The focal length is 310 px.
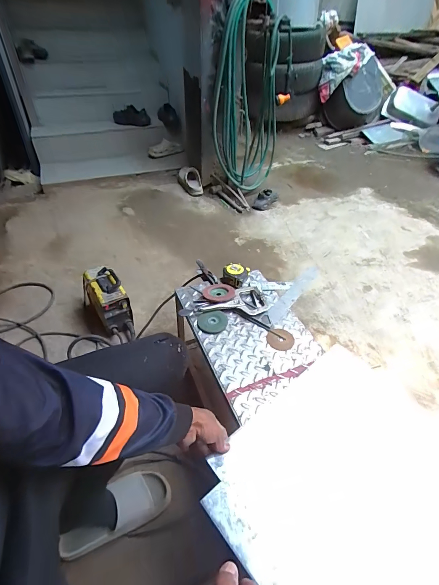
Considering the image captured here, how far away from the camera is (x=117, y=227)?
1.787 meters

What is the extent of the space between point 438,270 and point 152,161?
203.0cm

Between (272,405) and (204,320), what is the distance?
0.297 metres

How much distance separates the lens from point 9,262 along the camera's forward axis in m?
1.549

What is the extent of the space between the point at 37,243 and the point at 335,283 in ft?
5.033

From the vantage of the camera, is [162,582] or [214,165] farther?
[214,165]

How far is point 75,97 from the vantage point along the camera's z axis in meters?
2.044

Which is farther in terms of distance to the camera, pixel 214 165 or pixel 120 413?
pixel 214 165

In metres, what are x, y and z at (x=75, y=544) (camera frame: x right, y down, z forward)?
(-0.324, 0.569, 0.706)

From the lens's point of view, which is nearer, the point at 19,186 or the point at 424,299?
the point at 424,299

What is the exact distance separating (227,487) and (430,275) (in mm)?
1564

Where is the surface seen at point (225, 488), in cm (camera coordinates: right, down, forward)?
(1.0, 36.2, 57.7)

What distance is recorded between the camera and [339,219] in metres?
2.083

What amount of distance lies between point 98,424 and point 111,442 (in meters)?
0.041

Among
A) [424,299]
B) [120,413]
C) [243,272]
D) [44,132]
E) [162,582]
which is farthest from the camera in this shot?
[44,132]

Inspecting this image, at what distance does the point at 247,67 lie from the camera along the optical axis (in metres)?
2.271

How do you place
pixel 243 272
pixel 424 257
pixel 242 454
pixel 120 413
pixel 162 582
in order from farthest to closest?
pixel 424 257, pixel 243 272, pixel 162 582, pixel 242 454, pixel 120 413

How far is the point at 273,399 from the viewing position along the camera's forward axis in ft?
2.401

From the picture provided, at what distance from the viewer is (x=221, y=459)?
609 millimetres

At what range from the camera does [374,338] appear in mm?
1295

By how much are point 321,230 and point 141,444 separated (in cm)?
176.6

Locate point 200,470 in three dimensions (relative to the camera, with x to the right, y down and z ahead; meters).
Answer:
(-0.053, 0.491, 0.859)

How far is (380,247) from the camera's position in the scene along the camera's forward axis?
1783mm
